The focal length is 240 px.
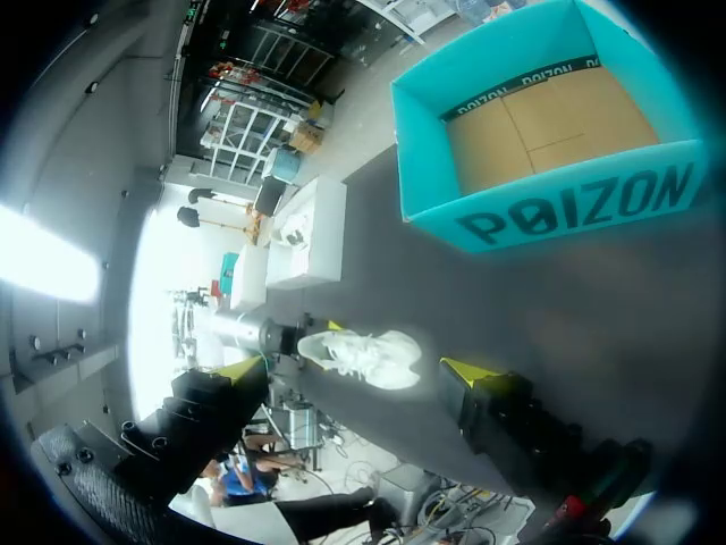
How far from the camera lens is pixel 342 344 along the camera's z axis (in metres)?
0.412

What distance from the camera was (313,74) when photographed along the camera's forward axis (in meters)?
3.315

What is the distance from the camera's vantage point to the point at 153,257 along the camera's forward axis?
327.8cm

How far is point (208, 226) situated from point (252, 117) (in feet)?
7.740

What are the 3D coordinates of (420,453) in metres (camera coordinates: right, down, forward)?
(0.119, 0.330, 0.338)

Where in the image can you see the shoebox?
(567, 211)

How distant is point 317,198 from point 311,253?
15.5 cm

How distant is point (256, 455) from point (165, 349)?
2.785 meters

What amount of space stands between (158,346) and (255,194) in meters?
3.593

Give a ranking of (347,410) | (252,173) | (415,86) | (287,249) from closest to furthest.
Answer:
(415,86)
(347,410)
(287,249)
(252,173)

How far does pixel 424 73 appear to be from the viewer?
28.1 centimetres

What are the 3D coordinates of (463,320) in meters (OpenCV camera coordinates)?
(0.166, 0.072, 0.338)

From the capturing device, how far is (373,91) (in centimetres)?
214.5

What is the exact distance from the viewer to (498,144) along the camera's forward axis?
301mm

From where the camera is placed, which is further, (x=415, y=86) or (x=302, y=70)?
(x=302, y=70)

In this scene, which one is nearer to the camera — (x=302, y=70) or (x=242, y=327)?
(x=242, y=327)

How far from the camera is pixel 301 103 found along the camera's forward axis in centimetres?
271.7

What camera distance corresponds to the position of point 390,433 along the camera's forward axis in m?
0.404
